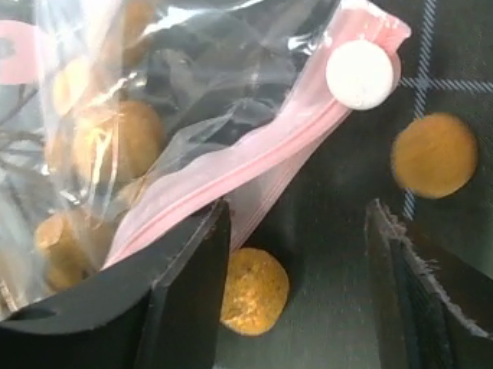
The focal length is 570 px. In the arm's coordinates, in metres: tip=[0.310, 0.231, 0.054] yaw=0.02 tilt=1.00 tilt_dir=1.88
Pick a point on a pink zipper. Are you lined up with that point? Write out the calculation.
Pink zipper: pixel (309, 116)
Where the gripper would land if lowered vertically: (348, 214)
Offset right in the picture ≈ 0.007 m, ignoring height (the point only appears left of the landing spot because of the viewpoint)
Offset up in the picture ≈ 0.027 m
Picture right, in the arm's axes = (cos(yaw), sin(yaw)) = (cos(0.02), sin(0.02)) = (1.000, 0.020)
Picture up, in the arm's axes = (-sin(yaw), cos(yaw)) = (-0.020, 1.000)
Move = offset right × picture right + offset up × picture up = 0.007 × (1.000, 0.020) + 0.027 × (-0.020, 1.000) = (0.006, 0.027) m
Goal = tip + move = (0.310, 0.231) + (0.006, 0.027) = (0.316, 0.258) m
Length of the move = √(0.006² + 0.027²) = 0.028 m
Lined up (within 0.02 m)? 0.028 ≥ 0.02, so no
